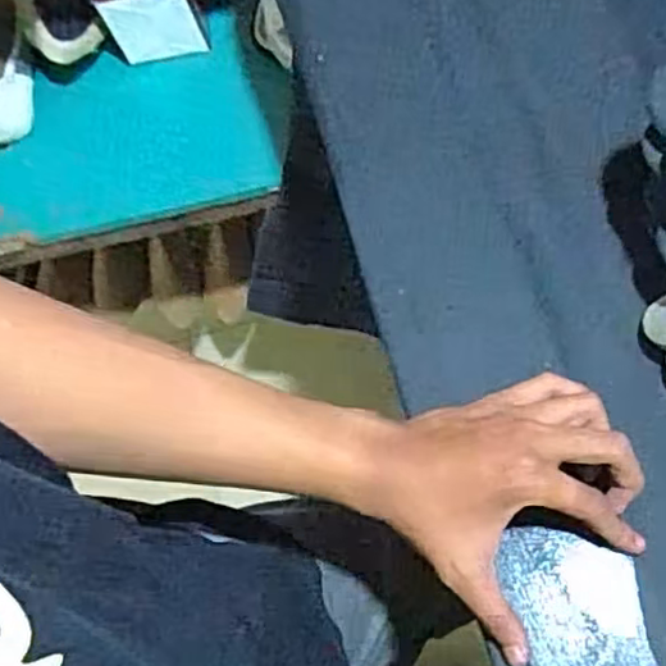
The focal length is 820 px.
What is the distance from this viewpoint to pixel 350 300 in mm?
1117

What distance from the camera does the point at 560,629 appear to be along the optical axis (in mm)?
427

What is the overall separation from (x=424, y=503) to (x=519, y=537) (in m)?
0.069

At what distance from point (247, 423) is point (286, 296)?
0.710m

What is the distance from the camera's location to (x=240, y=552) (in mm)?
518

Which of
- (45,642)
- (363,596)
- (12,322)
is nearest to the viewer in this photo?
(45,642)

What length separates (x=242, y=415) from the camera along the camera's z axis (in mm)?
428

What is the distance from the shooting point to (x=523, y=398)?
45.6 centimetres

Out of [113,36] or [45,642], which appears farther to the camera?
[113,36]

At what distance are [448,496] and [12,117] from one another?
0.742 meters

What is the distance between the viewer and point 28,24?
0.954m

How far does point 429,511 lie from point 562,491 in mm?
71

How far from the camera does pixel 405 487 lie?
43.2cm

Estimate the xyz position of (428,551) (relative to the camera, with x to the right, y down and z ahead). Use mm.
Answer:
(51, 117, 427)

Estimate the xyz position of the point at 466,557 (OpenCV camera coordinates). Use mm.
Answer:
(70, 118, 418)

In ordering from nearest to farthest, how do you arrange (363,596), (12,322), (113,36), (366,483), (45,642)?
(45,642), (12,322), (366,483), (363,596), (113,36)

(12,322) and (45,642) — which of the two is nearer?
(45,642)

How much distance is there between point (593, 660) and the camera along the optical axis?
0.415m

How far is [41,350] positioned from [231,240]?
2.920 feet

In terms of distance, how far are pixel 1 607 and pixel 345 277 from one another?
870mm

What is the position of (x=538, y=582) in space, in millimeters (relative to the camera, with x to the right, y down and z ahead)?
(115, 141, 442)

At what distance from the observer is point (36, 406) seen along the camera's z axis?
385 millimetres
